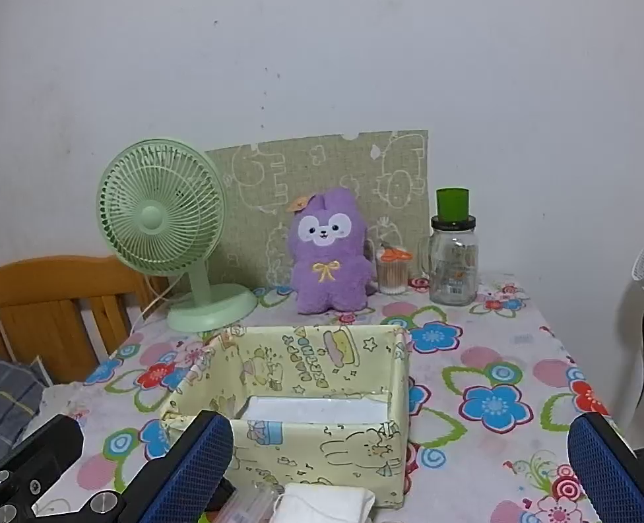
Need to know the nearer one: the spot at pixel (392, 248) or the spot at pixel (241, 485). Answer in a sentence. The spot at pixel (241, 485) is the nearer one.
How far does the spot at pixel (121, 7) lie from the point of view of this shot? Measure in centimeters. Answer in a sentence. I'd say 68.8 cm.
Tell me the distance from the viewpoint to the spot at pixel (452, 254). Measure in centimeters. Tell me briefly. Around 62.1 cm.
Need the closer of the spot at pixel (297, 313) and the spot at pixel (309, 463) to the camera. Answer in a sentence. The spot at pixel (309, 463) is closer to the camera.
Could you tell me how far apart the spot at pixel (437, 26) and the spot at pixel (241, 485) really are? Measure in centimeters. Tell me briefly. Just about 75.6 cm.
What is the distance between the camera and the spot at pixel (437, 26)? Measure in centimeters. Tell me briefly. Maybe 63.7 cm.
